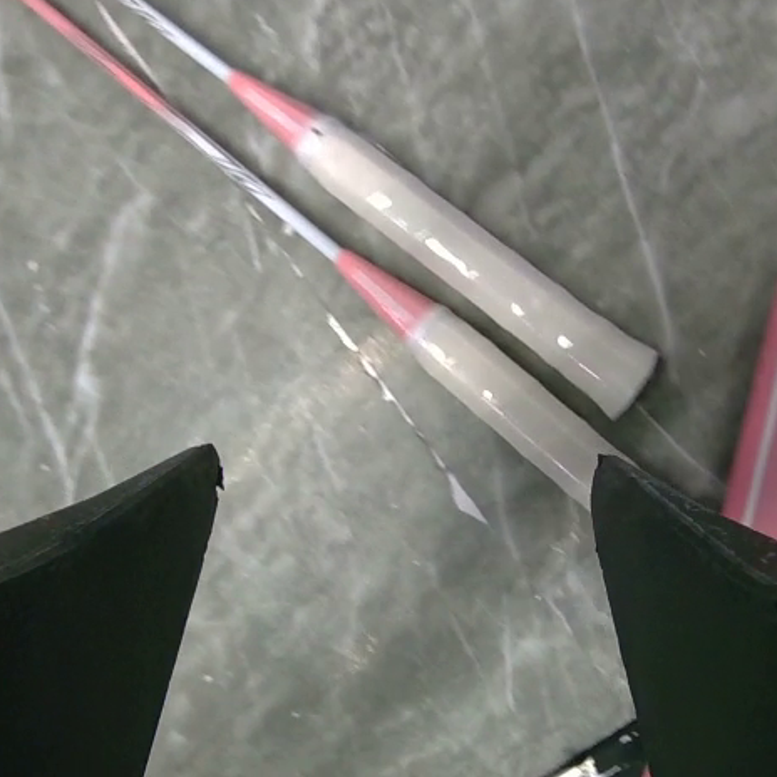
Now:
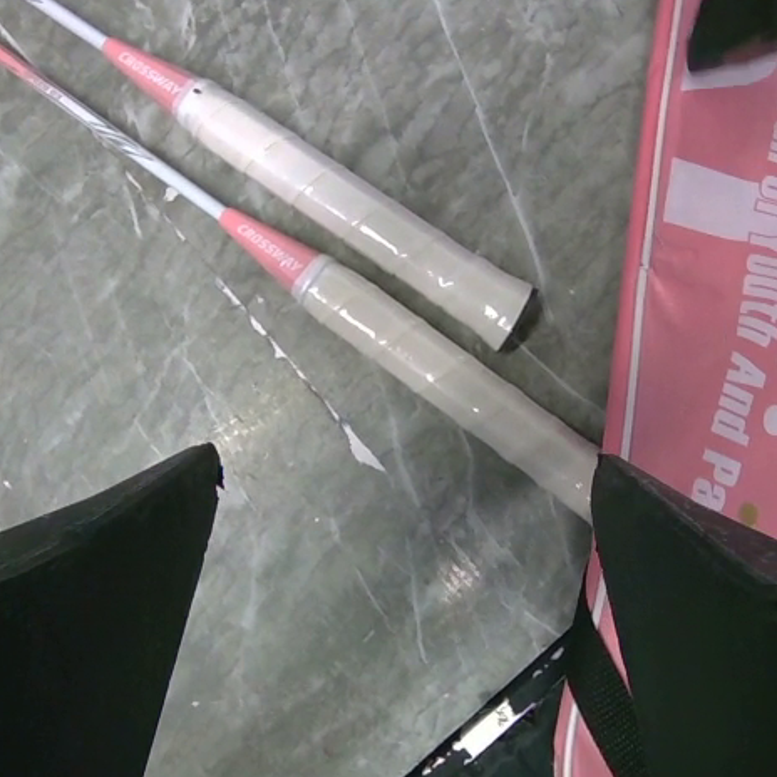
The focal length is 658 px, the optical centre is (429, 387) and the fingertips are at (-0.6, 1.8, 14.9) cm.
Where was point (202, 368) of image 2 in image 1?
[313, 405]
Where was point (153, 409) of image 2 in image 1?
[266, 441]
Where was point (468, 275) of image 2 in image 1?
[587, 339]
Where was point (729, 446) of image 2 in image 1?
out of view
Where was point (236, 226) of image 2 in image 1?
[351, 271]
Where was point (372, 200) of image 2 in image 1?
[489, 252]
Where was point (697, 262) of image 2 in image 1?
out of view
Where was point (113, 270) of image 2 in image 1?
[233, 302]
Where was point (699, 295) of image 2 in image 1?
out of view
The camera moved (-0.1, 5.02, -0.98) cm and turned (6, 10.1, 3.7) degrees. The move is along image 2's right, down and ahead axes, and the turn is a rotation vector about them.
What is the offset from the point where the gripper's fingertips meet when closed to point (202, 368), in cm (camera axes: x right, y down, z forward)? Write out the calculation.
Match in image 1: (313, 405)
Lens distortion: small
Corrected for the turn = (313, 405) rotated by (-6, -10.1, -3.7) degrees = (190, 489)
Disparity in y = 489 - 368 = 121 px
Pixels from centre = 489 - 387 = 102 px
Depth = (focal length × move down - pixels from centre × move ahead) / disparity = (658 × 5.02 - 102 × (-0.98)) / 121 = (3303.16 - (-99.96)) / 121 = 3403.12 / 121 = 28.1 cm
Right of the camera = (x - centre x) × depth / focal length = (202 - 429) × 28.1 / 658 = -9.7 cm
Down from the camera = (y - centre y) × depth / focal length = (368 - 387) × 28.1 / 658 = -0.8 cm
From the fingertips = (right, down, depth) - fingertips = (-9.7, -0.8, 28.1) - (-0.6, 1.8, 14.9) = (-9.1, -2.6, 13.2) cm
Between the fingers? no
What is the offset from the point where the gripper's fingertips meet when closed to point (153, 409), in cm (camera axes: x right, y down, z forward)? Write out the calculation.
Match in image 1: (266, 441)
Lens distortion: small
Corrected for the turn = (266, 441) rotated by (-6, -10.1, -3.7) degrees = (139, 532)
Disparity in y = 532 - 409 = 123 px
Pixels from centre = 532 - 387 = 145 px
Depth = (focal length × move down - pixels from centre × move ahead) / disparity = (658 × 5.02 - 145 × (-0.98)) / 123 = (3303.16 - (-142.1)) / 123 = 3445.26 / 123 = 28.0 cm
Right of the camera ≈ -11.9 cm
Down from the camera ≈ 0.9 cm
From the fingertips = (right, down, depth) - fingertips = (-11.9, 0.9, 28.0) - (-0.6, 1.8, 14.9) = (-11.3, -0.9, 13.1) cm
Between the fingers? no
